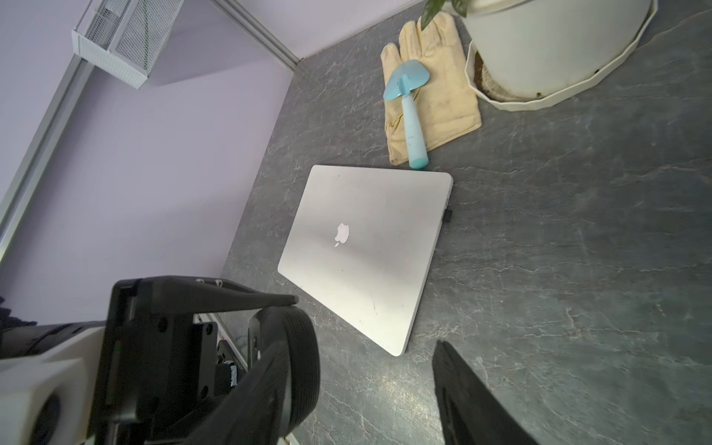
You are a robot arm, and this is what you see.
Query: What advance is still needed to bring the fingertips level with the laptop at pixel (366, 251)? Tell me briefly.
Result: About 0.235 meters along the axis.
